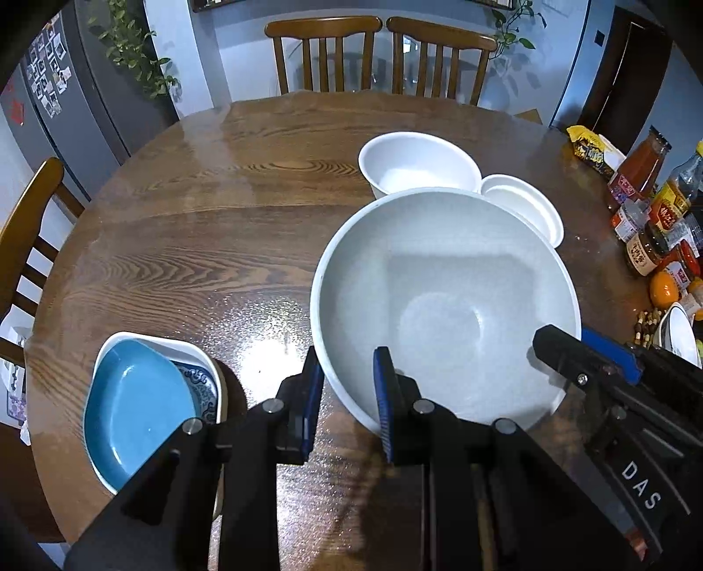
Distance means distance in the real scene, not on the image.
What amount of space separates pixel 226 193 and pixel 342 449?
0.29 metres

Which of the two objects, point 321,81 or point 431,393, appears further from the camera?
point 321,81

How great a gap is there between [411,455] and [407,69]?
1274 mm

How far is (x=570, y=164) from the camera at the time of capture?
341 millimetres

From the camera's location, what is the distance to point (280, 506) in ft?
0.45

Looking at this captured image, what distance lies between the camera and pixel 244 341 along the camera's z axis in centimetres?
19.8

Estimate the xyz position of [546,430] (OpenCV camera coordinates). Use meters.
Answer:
(0.161, 0.119, 0.157)

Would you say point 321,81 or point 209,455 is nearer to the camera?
point 209,455

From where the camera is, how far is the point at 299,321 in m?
0.21

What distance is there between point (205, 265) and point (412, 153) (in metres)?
0.24

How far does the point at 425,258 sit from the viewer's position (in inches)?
6.35

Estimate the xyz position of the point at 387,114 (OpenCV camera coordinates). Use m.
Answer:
(0.056, -0.280, 0.370)

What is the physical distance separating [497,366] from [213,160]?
41.0 cm

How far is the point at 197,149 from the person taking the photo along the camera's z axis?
0.34m

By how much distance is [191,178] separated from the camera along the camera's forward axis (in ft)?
0.99

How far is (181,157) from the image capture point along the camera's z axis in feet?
1.09

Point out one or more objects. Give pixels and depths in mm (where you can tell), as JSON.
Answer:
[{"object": "white dish", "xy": [193, 352], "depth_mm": 167}, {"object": "straight-walled pot", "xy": [527, 207], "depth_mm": 206}, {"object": "table", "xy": [220, 220], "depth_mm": 260}, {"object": "big bowl", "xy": [444, 303], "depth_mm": 168}, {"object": "round bowl", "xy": [418, 165], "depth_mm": 271}, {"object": "blue plate", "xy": [132, 409]}]

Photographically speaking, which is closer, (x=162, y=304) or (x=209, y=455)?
(x=209, y=455)
